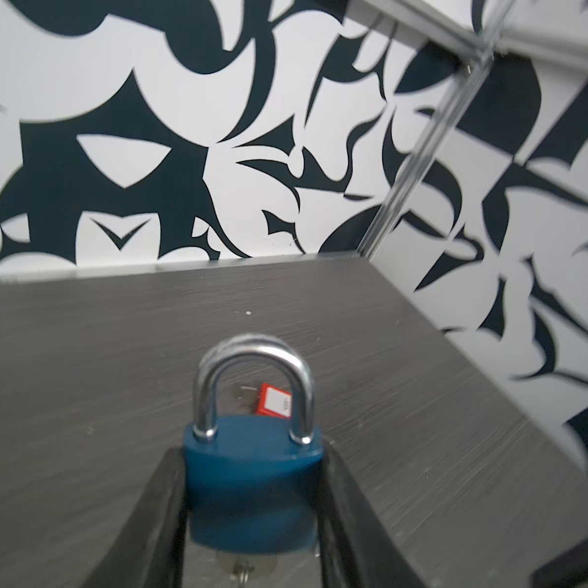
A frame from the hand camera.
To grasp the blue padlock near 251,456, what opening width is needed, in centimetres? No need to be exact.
Approximately 4cm.
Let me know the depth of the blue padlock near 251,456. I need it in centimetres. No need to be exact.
Approximately 8cm.
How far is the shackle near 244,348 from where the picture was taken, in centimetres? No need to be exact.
Approximately 8cm.
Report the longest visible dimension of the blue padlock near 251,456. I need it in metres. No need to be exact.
Approximately 0.05m.
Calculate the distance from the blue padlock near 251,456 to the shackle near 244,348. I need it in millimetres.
Approximately 26mm.
